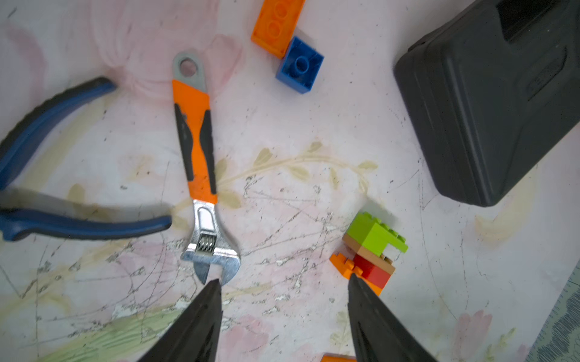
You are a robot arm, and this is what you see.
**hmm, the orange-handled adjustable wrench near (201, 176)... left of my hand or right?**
left

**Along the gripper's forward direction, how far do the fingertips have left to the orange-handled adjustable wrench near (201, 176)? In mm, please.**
98

